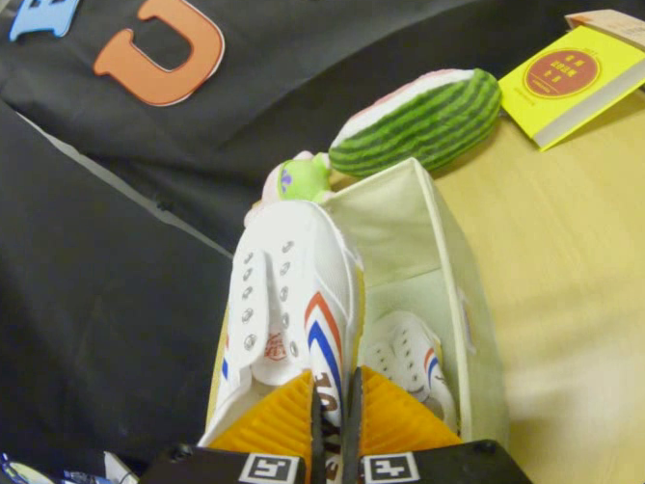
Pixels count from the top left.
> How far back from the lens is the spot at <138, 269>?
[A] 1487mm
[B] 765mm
B
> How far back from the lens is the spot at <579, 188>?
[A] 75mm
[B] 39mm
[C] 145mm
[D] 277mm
D
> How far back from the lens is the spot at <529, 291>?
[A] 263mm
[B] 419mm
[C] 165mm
A
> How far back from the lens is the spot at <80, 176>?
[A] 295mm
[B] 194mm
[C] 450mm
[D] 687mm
D
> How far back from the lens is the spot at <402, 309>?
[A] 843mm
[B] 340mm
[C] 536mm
B
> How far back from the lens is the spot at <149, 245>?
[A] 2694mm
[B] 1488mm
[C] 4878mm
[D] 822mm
D
